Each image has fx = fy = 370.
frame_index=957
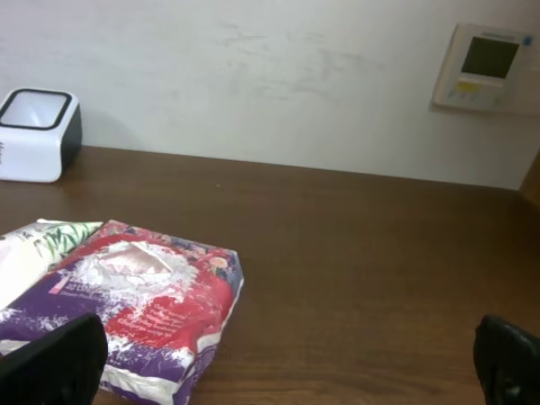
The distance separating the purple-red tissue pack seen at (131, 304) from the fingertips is 7.1 in.
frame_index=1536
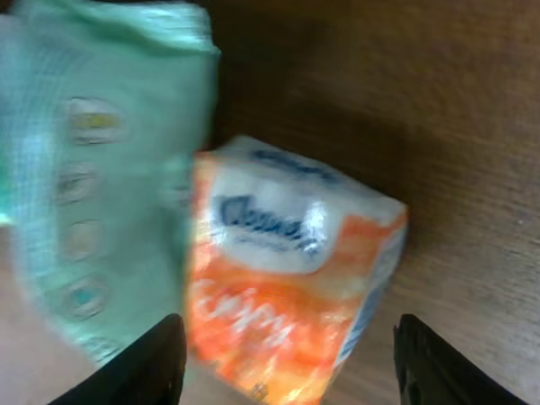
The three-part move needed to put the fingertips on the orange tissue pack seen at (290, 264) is 0.1 in to the right, 0.8 in up and 0.1 in forward.
